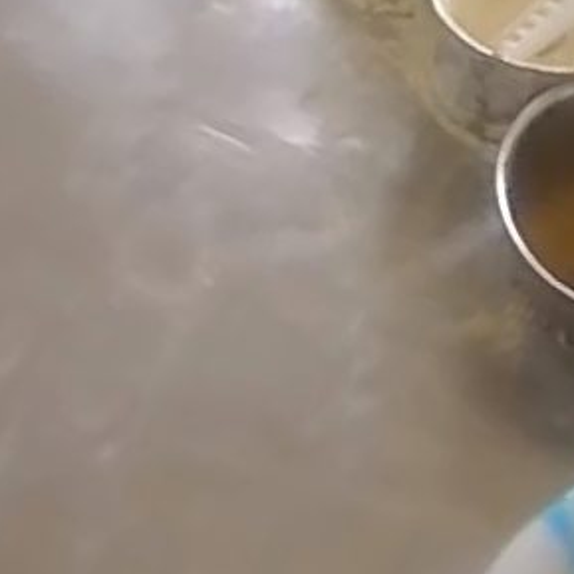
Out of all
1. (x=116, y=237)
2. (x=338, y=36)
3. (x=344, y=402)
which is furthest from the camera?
(x=338, y=36)

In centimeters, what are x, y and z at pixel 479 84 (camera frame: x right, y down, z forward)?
(12.8, -13.5, 77.8)

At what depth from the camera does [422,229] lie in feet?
2.505

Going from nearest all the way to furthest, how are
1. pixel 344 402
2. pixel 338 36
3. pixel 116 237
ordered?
1. pixel 344 402
2. pixel 116 237
3. pixel 338 36

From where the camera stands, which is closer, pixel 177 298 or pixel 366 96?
pixel 177 298

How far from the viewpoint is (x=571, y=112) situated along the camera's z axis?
0.705 meters

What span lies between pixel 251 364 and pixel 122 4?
331 millimetres

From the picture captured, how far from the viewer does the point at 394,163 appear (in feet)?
2.604

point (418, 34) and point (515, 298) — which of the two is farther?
point (418, 34)

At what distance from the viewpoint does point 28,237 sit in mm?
744

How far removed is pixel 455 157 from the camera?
31.21 inches

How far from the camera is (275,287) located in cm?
73.0

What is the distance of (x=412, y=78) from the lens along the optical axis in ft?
2.717

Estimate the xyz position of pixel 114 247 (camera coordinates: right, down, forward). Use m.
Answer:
(-0.112, -0.026, 0.744)

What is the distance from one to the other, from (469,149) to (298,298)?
16.9cm

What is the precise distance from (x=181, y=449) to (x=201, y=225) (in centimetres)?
16.3

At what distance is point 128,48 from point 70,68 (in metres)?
0.046

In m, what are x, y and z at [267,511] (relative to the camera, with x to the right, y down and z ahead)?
(-0.011, 0.123, 0.642)

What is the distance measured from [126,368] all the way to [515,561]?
0.284m

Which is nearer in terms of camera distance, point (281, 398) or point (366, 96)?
point (281, 398)

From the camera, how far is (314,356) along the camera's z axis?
0.695 metres

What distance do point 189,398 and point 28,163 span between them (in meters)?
0.211

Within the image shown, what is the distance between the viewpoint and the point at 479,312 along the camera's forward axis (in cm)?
73.0
